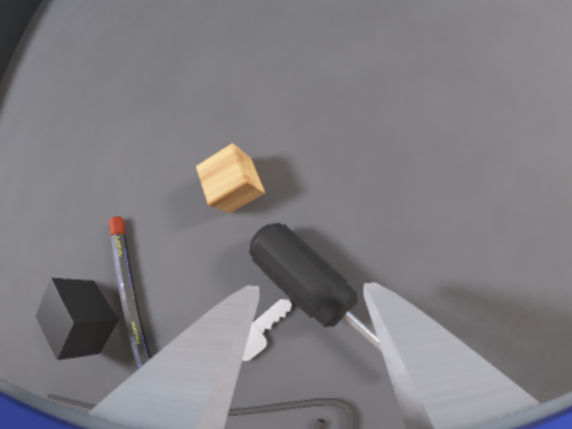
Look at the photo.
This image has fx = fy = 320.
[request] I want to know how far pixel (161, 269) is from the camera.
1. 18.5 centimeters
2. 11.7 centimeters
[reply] 1.
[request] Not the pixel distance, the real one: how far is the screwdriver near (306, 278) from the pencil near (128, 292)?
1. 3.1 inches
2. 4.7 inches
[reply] 2.
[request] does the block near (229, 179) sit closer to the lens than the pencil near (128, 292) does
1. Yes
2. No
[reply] 1.
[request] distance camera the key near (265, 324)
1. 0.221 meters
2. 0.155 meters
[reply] 2.
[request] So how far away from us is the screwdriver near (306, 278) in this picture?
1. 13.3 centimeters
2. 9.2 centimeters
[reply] 1.
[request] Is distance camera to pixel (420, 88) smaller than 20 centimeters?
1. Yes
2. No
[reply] 1.
